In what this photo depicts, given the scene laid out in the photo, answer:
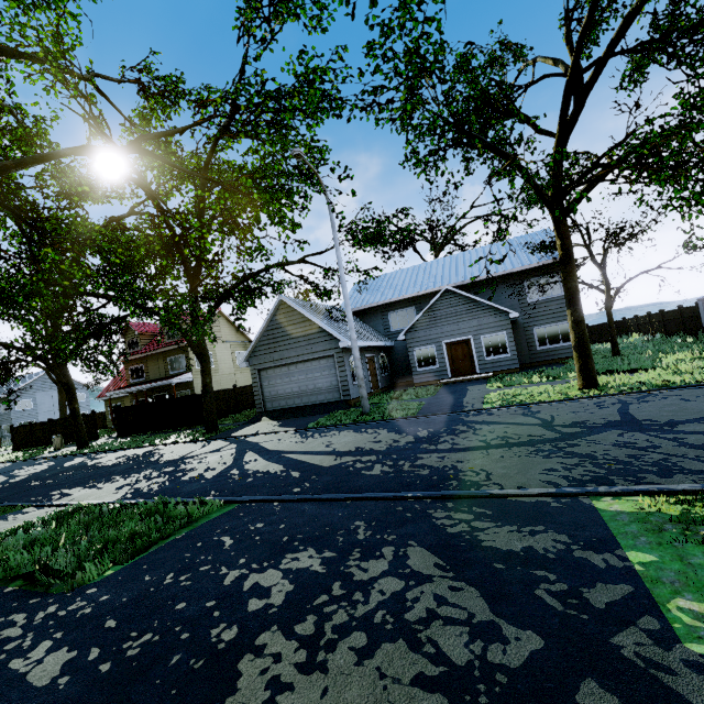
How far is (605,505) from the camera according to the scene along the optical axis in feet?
13.1

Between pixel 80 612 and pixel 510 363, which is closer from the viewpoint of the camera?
pixel 80 612

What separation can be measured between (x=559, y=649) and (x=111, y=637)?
11.4 ft

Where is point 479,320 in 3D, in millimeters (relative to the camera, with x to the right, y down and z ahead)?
(7343, -1812, 20344)

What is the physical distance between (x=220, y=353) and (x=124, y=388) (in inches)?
315

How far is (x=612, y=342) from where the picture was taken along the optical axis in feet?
56.0

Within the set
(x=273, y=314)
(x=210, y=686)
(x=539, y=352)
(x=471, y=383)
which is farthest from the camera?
(x=539, y=352)

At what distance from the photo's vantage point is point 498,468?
5.82m

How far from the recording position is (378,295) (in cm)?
2636

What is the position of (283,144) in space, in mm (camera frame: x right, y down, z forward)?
(-2678, -8077, 13711)

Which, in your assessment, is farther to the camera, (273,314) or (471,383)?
(273,314)

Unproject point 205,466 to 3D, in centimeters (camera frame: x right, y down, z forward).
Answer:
(-420, 329, 1007)

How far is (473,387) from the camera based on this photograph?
16.5 metres

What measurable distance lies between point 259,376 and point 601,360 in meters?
17.9

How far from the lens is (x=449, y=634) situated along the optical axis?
242 cm

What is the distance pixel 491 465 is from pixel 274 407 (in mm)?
15692

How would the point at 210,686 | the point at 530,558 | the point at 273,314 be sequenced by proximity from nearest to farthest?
1. the point at 210,686
2. the point at 530,558
3. the point at 273,314

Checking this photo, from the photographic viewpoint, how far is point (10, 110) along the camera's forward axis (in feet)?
53.7

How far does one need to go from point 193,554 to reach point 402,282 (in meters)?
24.6

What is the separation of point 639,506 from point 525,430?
4.16 meters

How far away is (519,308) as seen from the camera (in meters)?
22.2

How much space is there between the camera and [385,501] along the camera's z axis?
5.28m
